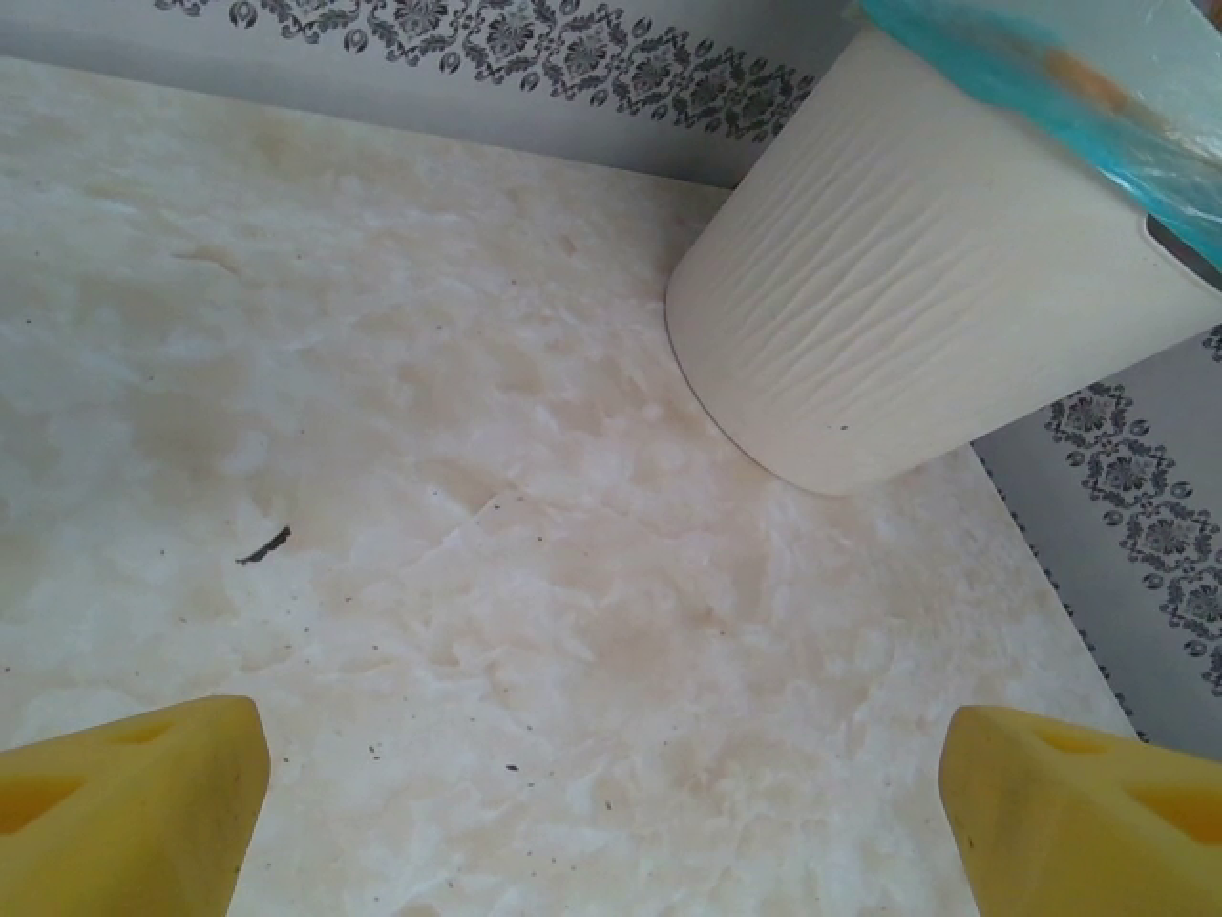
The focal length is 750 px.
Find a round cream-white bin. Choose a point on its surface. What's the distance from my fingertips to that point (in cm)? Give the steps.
Where the fingertips would meet: pixel (604, 739), depth ~ 9.4 cm
Round cream-white bin: pixel (919, 272), depth ~ 36.9 cm
Forward = object depth - fingertip depth = 36.9 - 9.4 = 27.5 cm
Right of the fingertips ~ 15.8 cm
Down from the fingertips ~ -12.9 cm
Total distance = sqrt(forward**2 + right**2 + down**2) = sqrt(27.5**2 + 15.8**2 + (-12.9)**2) = 34.2 cm
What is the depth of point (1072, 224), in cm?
32.0
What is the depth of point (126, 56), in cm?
38.1
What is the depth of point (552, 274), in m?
0.480
